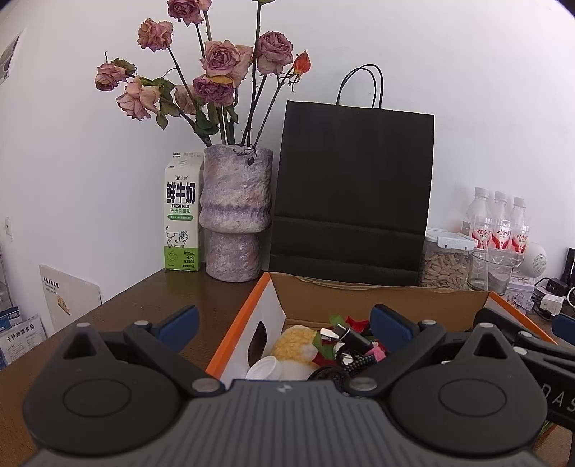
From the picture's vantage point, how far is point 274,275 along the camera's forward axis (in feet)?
1.104

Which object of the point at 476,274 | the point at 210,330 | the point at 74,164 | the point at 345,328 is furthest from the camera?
the point at 74,164

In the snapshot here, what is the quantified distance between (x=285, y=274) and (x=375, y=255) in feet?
0.566

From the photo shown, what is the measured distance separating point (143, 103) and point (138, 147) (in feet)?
0.930

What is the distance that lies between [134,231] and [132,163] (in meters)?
0.176

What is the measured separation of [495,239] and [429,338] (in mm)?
526

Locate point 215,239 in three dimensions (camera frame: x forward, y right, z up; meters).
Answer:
(0.473, -0.126, 0.002)

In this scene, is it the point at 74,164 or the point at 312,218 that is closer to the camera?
the point at 312,218

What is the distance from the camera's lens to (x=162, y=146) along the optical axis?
1.847 ft

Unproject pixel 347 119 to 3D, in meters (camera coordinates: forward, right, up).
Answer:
(0.399, 0.102, 0.197)

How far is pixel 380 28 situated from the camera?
427 millimetres

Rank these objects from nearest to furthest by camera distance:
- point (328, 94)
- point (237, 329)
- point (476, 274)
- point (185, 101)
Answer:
point (237, 329) → point (476, 274) → point (185, 101) → point (328, 94)

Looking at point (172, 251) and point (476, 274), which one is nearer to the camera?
point (476, 274)

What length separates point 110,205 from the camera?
0.621 metres

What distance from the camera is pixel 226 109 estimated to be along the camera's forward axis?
379mm

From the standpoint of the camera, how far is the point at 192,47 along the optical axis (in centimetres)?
49.8

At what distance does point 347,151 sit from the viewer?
1.332ft

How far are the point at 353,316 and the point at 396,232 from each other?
0.161 meters

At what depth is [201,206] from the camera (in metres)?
0.465

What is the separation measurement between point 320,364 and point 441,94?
1.861ft

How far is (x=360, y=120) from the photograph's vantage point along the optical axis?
394 millimetres

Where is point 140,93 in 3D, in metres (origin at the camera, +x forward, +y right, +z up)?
(0.321, -0.220, 0.224)

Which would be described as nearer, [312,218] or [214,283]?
[312,218]
